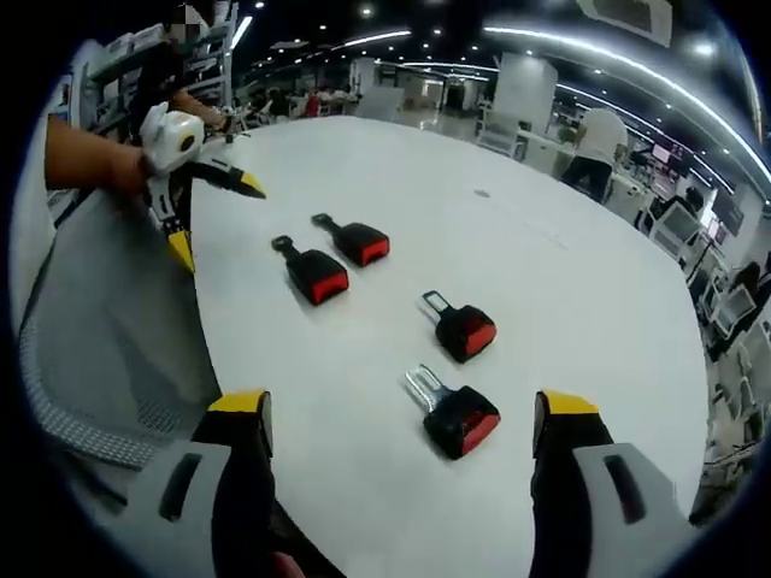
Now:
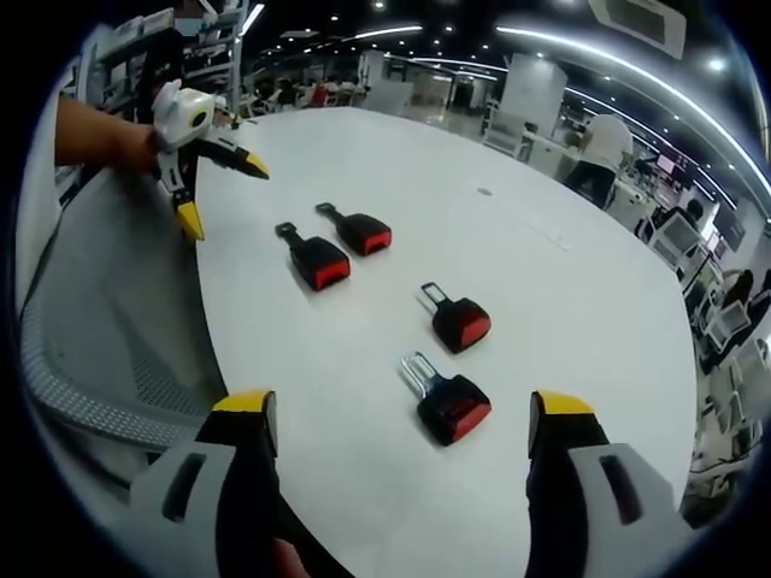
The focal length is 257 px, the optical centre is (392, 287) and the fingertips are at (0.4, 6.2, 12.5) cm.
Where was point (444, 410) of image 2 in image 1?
[452, 424]
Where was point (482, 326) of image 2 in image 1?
[487, 334]
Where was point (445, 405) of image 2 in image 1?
[452, 418]
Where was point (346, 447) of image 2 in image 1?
[351, 463]
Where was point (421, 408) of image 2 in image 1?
[427, 422]
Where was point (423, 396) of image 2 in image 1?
[429, 410]
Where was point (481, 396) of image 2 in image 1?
[489, 407]
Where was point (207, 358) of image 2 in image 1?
[208, 377]
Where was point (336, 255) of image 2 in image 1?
[334, 268]
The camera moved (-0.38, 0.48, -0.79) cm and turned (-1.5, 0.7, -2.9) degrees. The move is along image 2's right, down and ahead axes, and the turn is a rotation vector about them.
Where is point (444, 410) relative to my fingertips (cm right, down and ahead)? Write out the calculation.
Match in image 1: (452, 424)
Lens distortion: too large to triangulate
Depth ≈ 19.4 cm
Right of the camera ≈ 4.4 cm
Down from the camera ≈ 10.3 cm
From the fingertips = (right, down, depth) − fingertips = (4.4, 10.3, 19.4) − (0.4, 6.2, 12.5) = (4.0, 4.1, 6.9) cm
Between the fingers? no
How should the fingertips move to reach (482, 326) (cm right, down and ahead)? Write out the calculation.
Match in image 1: (487, 334)
Lens distortion: small
Without the rotation = (487, 334) rotated by (1.5, -0.7, 2.9) degrees = (481, 332)
Disparity in y = 332 − 326 = 6 px, too small to triangulate
Depth ≈ 26.7 cm
Right of the camera ≈ 9.8 cm
Down from the camera ≈ 4.3 cm
From the fingertips = (right, down, depth) − fingertips = (9.8, 4.3, 26.7) − (0.4, 6.2, 12.5) = (9.4, -1.9, 14.2) cm
Between the fingers? no
